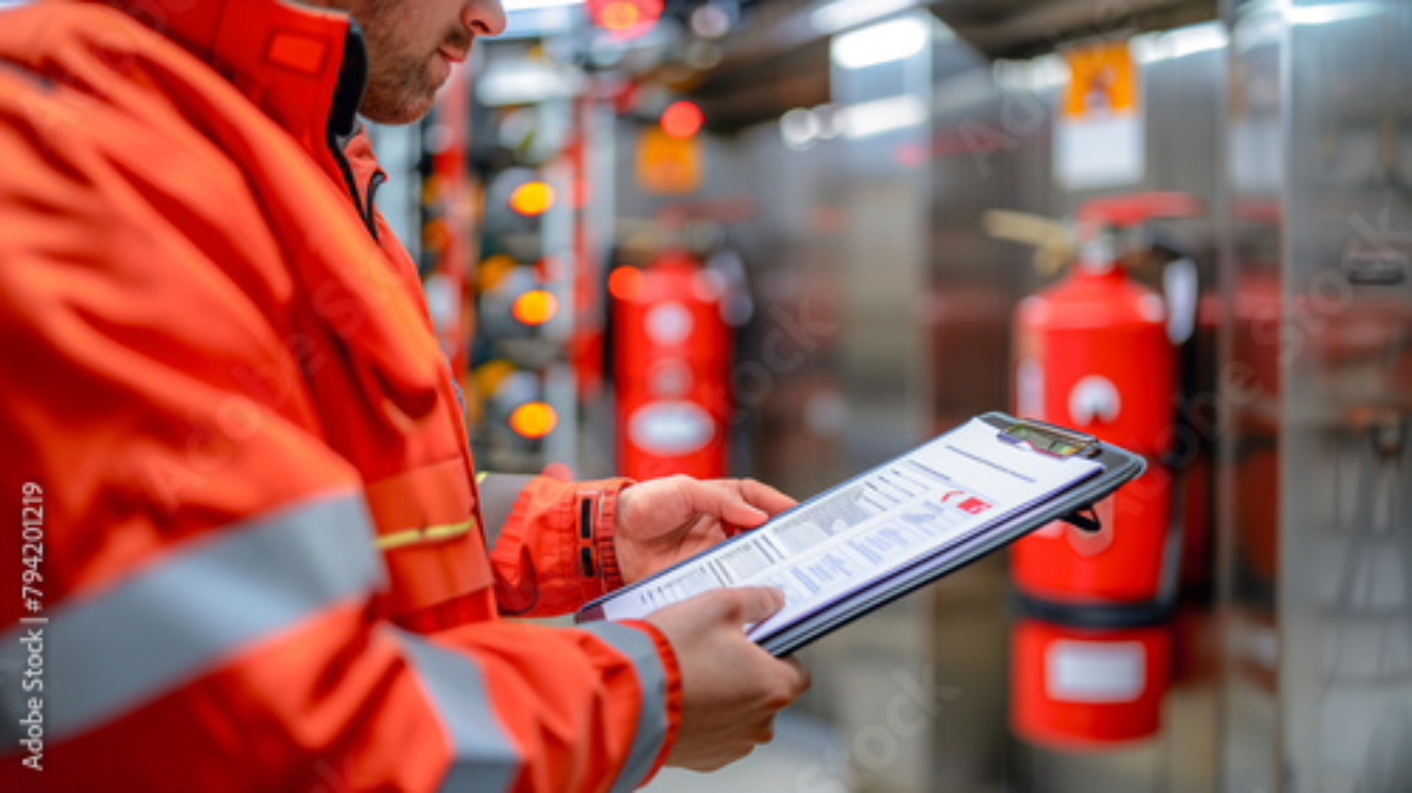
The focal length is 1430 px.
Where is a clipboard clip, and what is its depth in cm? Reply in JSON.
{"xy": [1049, 438], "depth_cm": 80.4}
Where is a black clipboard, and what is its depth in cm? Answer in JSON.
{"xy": [967, 548], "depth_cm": 71.2}
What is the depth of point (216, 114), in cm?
64.6
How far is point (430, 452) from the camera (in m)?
0.718
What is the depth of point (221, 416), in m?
0.569
